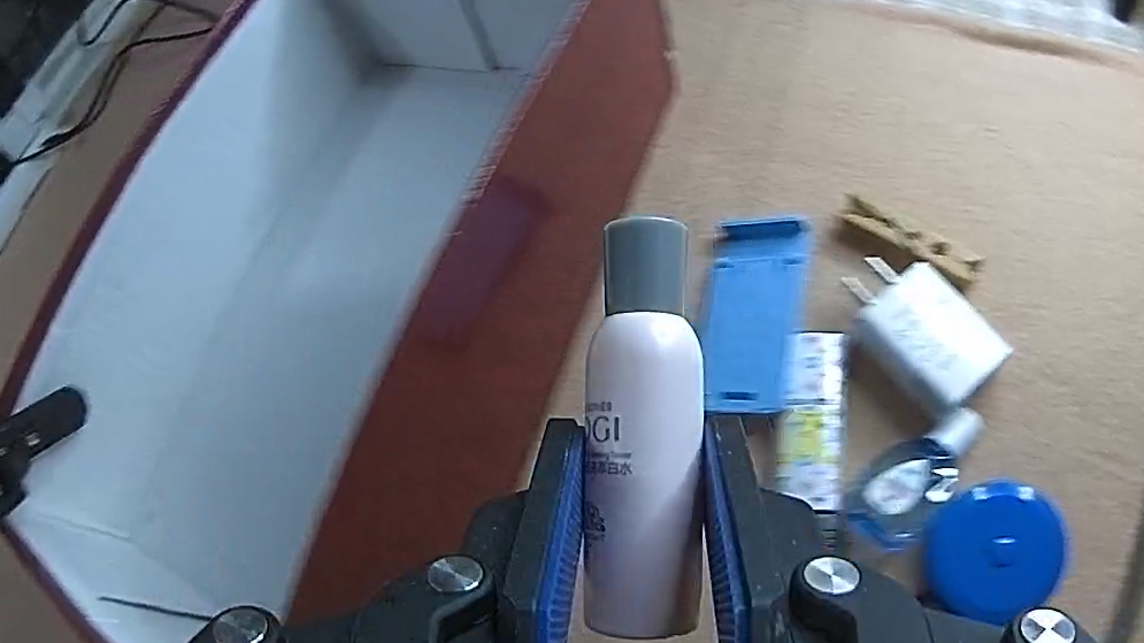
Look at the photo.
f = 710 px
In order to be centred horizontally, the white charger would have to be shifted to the left.
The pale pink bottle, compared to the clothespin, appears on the left side in the image.
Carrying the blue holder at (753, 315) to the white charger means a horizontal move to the right in the frame.
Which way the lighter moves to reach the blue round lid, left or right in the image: right.
